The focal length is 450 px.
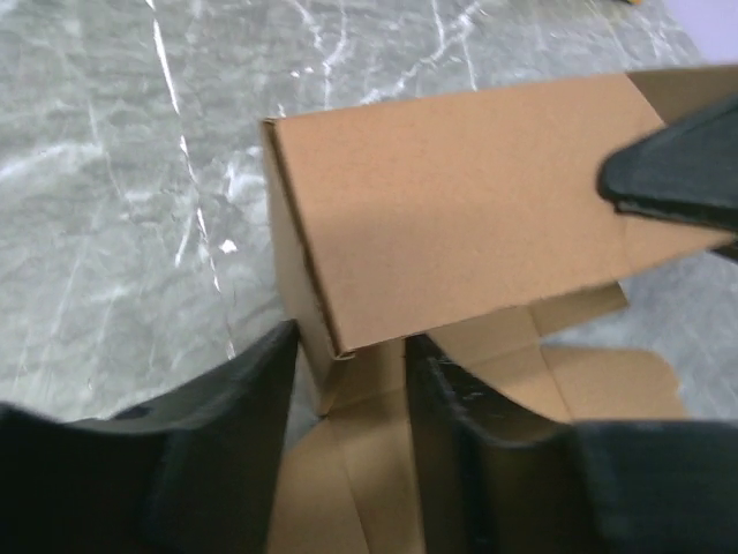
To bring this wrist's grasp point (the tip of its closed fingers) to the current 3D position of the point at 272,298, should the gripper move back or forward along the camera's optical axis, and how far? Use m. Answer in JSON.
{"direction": "forward", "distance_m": 0.043}

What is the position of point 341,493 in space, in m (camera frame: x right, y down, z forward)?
(-0.010, 0.079, 0.167)

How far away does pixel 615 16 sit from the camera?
0.475 metres

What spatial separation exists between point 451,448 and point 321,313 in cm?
4.8

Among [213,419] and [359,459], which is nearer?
[213,419]

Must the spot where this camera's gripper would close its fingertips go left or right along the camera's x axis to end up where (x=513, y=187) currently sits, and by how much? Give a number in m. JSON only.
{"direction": "right", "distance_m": 0.043}

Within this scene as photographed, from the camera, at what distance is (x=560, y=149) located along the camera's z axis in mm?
119

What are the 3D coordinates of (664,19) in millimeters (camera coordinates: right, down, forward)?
(353, -310, 530)

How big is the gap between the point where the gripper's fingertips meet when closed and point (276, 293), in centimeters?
5.7

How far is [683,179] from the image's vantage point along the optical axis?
10.7cm

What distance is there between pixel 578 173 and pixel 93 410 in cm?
16.7

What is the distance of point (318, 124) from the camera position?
0.113m

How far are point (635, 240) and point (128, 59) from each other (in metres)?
0.234

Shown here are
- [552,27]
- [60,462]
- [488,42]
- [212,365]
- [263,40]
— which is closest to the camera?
[60,462]

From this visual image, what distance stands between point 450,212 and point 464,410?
0.162 ft

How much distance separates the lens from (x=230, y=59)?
0.243 metres

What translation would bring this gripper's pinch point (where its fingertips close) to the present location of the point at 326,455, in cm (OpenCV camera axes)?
(-1.0, 4.9, 2.2)

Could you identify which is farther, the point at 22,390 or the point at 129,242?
the point at 129,242

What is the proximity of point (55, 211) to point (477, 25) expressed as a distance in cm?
33.0

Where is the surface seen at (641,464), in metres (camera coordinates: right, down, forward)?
(0.020, 0.013, 0.032)

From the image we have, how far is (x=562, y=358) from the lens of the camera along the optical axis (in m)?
0.227

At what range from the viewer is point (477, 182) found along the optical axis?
0.113m

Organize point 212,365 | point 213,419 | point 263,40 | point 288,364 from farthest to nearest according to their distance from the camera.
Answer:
point 263,40 > point 212,365 > point 288,364 > point 213,419

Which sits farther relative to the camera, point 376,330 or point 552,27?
point 552,27

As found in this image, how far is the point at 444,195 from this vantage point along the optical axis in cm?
11.0

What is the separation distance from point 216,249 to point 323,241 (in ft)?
0.345

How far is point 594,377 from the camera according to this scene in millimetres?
224
